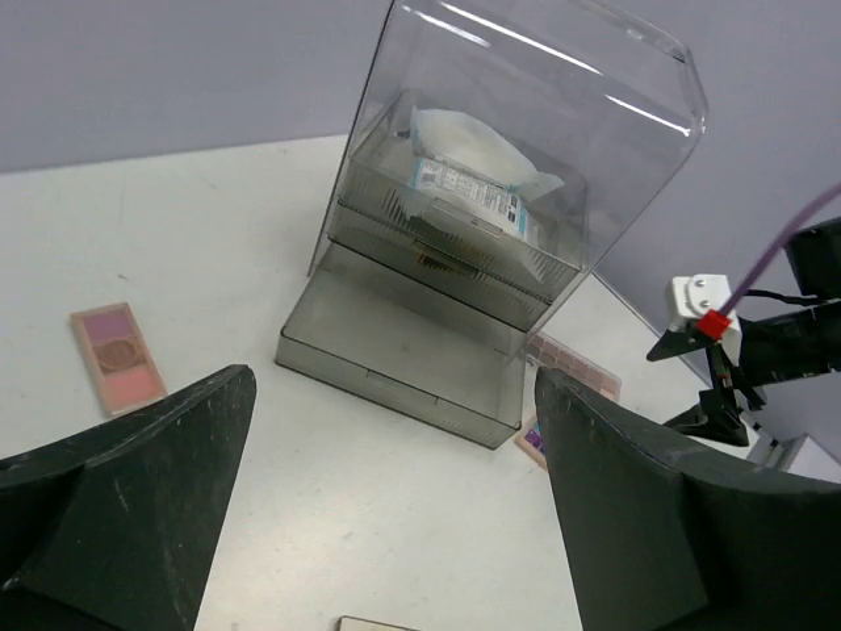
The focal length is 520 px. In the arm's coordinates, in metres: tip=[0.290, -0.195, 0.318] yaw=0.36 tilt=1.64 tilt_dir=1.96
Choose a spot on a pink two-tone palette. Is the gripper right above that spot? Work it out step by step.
Pink two-tone palette: at (118, 356)
Where the gripper would land: (252, 626)
Gap right in the picture ~ -0.155 m
Gap up in the picture ~ 0.187 m
Picture right, in the arm's axes = (cos(yaw), sin(yaw)) = (cos(0.36), sin(0.36)) = (0.936, 0.352)
Picture up, in the arm's axes = (-sin(yaw), cos(yaw)) = (-0.352, 0.936)
Move = gap right * picture right + gap up * picture up = -0.155 * (0.936, 0.352) + 0.187 * (-0.352, 0.936) = (-0.211, 0.120) m
New position = tip + move = (0.290, -0.195) + (-0.211, 0.120) = (0.079, -0.075) m
Length of the move = sqrt((-0.211)**2 + 0.120**2) = 0.243 m
Lined up (within 0.02 m)? 0.243 >= 0.02, so no
